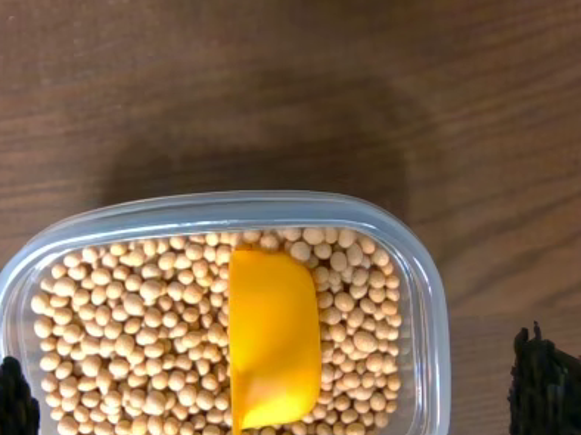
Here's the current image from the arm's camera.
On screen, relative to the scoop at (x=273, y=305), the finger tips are lower.
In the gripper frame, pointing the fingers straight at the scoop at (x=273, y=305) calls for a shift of 0.5 cm right and 2.3 cm down.
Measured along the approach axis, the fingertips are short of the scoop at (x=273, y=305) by 6.8 cm.
